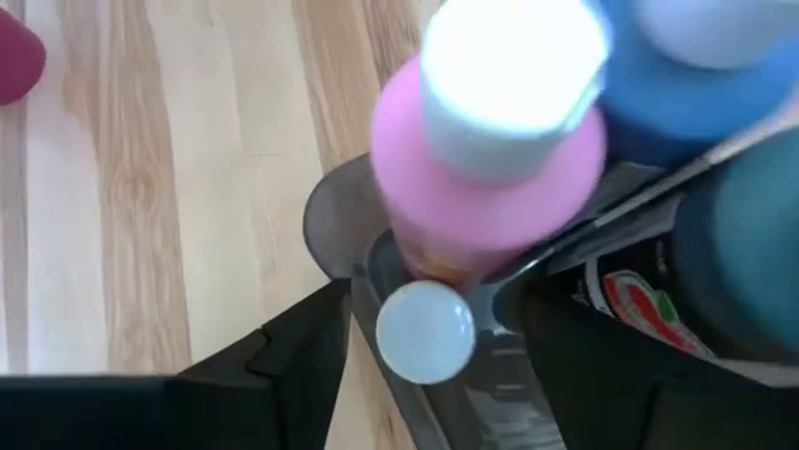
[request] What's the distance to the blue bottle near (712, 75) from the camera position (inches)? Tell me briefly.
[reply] The blue bottle near (712, 75) lies at roughly 2.8 inches from the camera.
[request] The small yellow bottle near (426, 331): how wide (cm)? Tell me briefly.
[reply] The small yellow bottle near (426, 331) measures 2.8 centimetres across.
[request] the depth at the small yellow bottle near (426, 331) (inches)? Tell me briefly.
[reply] The small yellow bottle near (426, 331) sits 4.5 inches from the camera.
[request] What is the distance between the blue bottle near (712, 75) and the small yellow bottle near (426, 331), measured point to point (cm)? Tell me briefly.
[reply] Straight-line distance, the blue bottle near (712, 75) to the small yellow bottle near (426, 331): 8.5 centimetres.
